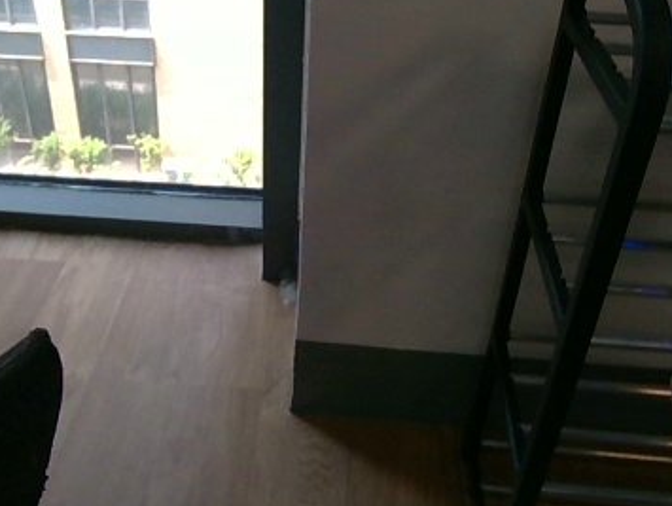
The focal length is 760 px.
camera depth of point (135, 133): 98.3 cm
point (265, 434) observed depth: 75.2 cm
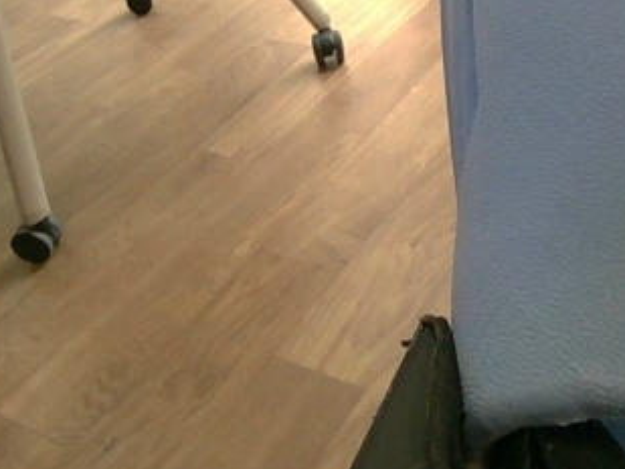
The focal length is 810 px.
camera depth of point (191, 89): 126.2 cm
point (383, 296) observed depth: 83.3 cm
